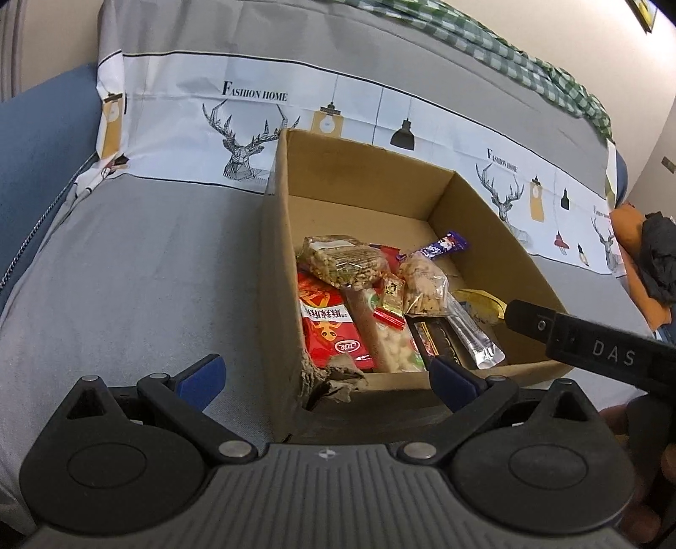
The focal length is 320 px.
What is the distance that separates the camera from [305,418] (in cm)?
15.5

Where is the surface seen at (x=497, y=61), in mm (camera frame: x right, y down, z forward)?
(432, -565, 564)

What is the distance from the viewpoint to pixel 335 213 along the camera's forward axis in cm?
45.0

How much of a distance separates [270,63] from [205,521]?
2.126ft

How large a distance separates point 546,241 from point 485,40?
1.853 feet

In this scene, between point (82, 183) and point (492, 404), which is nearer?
point (492, 404)

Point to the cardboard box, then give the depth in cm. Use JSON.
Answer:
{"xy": [486, 246], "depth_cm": 39.1}

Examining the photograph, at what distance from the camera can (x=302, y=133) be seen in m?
0.378

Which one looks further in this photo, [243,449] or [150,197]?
[150,197]

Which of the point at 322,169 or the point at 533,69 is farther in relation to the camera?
the point at 533,69

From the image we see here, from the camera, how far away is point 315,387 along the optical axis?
145 millimetres

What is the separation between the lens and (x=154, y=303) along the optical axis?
0.287 meters

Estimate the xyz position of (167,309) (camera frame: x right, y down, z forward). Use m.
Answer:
(-0.164, 0.027, 0.288)

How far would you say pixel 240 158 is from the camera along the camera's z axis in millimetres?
540

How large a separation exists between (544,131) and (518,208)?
289 mm

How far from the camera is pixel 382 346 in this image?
0.888 feet

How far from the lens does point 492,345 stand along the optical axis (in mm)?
318

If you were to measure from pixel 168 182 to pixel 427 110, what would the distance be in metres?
0.547
